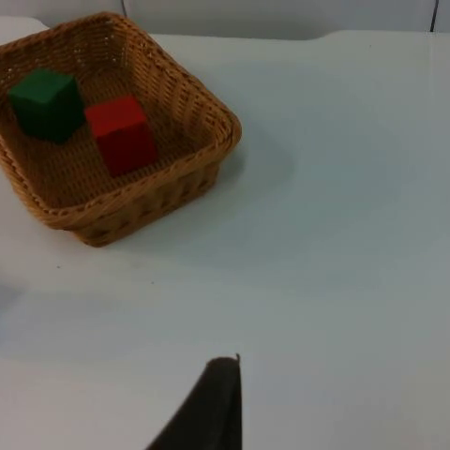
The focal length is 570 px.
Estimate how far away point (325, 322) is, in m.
0.45
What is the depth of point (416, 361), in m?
0.42
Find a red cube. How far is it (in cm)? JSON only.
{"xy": [121, 133], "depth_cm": 52.3}
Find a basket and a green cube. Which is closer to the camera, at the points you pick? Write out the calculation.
Basket: pixel (143, 202), depth ≈ 49.1 cm
Green cube: pixel (45, 103), depth ≈ 55.2 cm
Compare the depths: 49.1 < 55.2
Answer: basket
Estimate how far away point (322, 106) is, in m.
0.63
